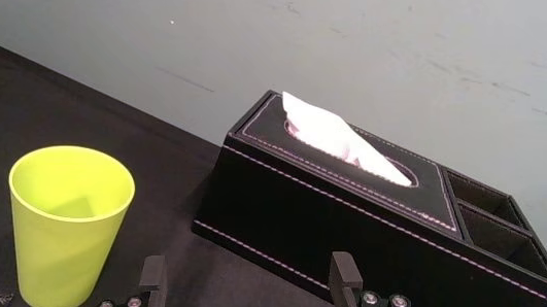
physical length of the yellow-green cup (millimeters): 95
the yellow-green cup measured width (millimeters): 55
measured depth of the yellow-green cup (millimeters): 191
